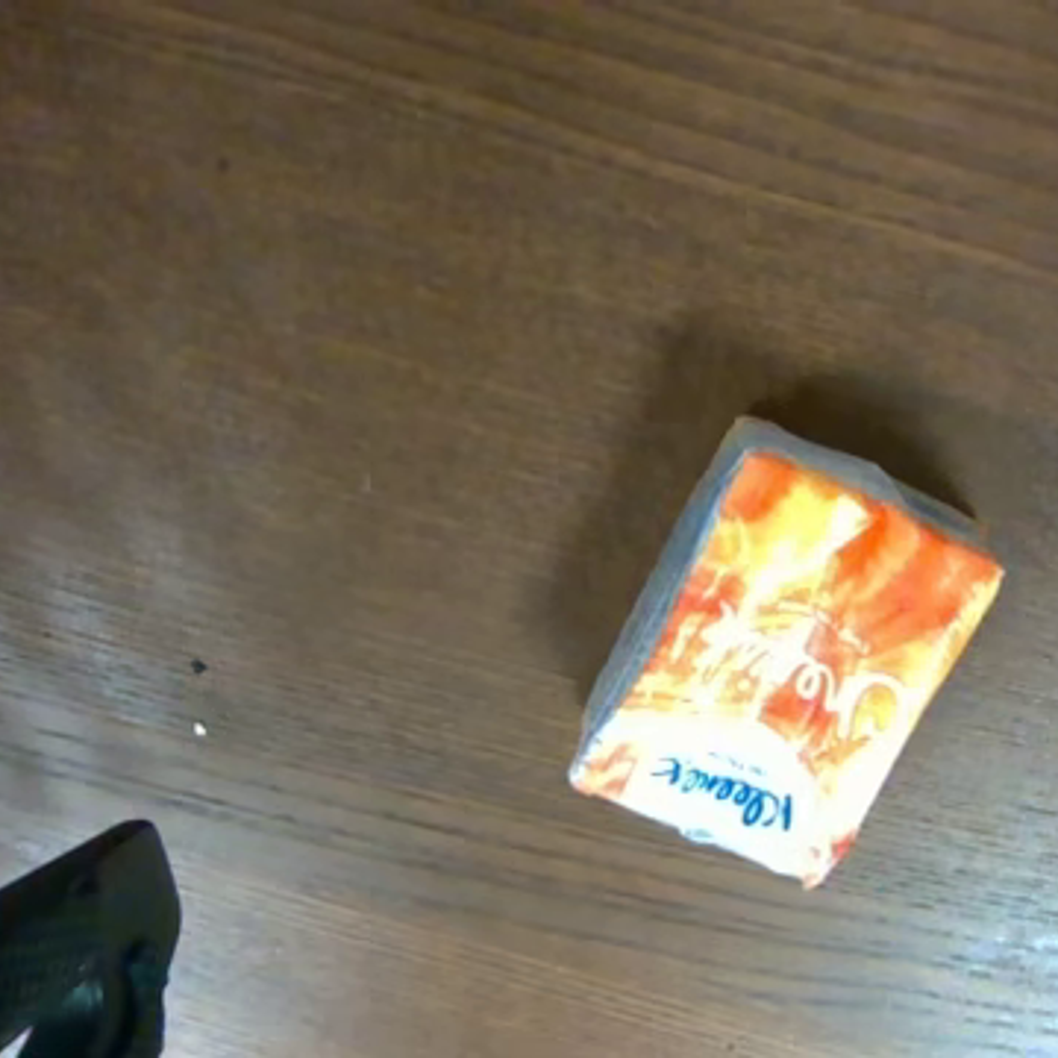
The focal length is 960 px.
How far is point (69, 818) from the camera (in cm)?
23.1
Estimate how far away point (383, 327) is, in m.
0.185
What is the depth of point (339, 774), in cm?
21.8
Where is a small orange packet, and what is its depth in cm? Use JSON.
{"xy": [821, 586], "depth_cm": 16.5}
